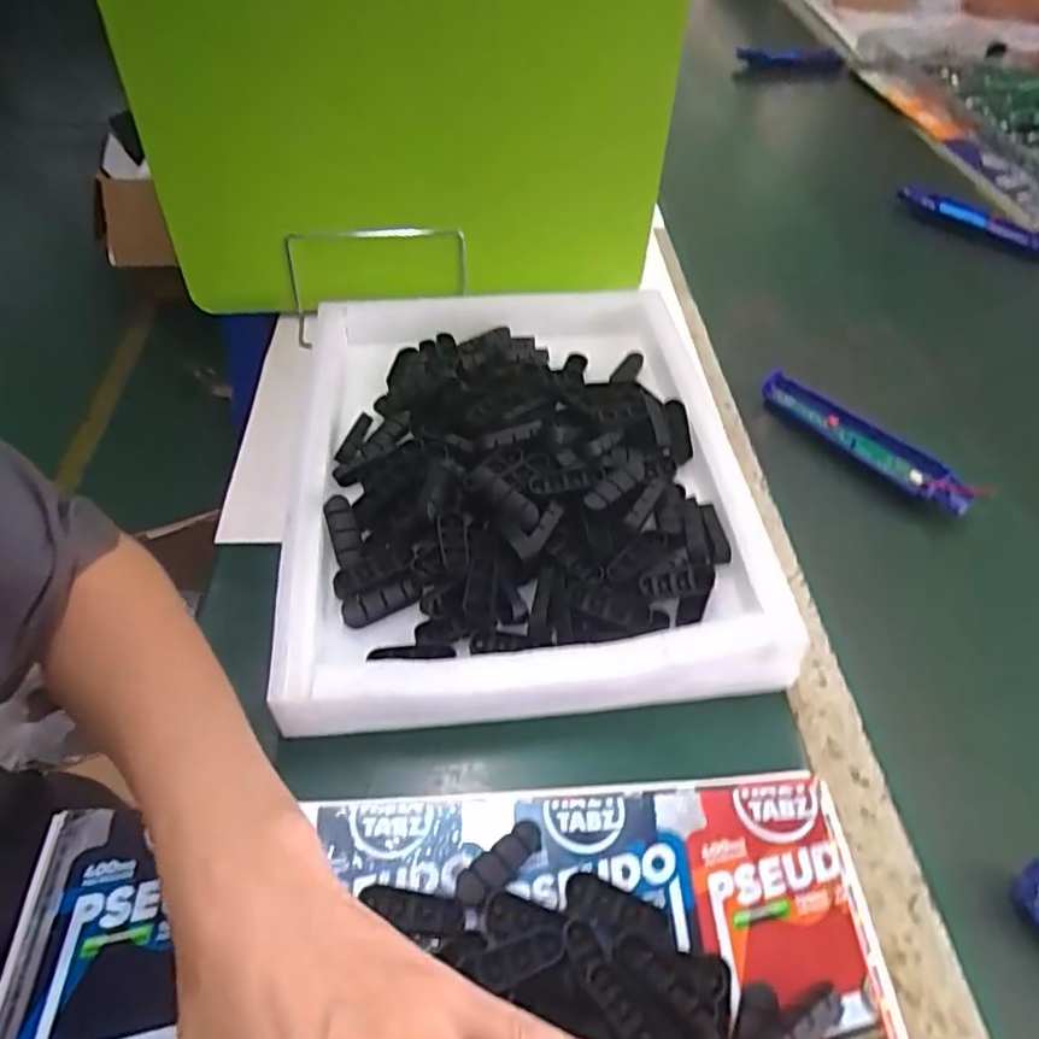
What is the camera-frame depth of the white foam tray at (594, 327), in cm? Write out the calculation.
Opposite edges: (273, 622), (805, 626)
Real size across the view ≈ 36.0 cm
Size in pixels = √((805 − 273)² + (626 − 622)²) = 532 px
Focal length ≈ 720 px
Depth = focal length × real size / size in pixels = 720 × 36.0 / 532 = 48.7 cm
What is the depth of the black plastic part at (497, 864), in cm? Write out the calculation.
Opposite edges: (457, 901), (540, 831)
Real size across the view ≈ 5.1 cm
Size in pixels = √((540 − 457)² + (901 − 831)²) = 109 px
Depth = focal length × real size / size in pixels = 720 × 5.1 / 109 = 33.7 cm
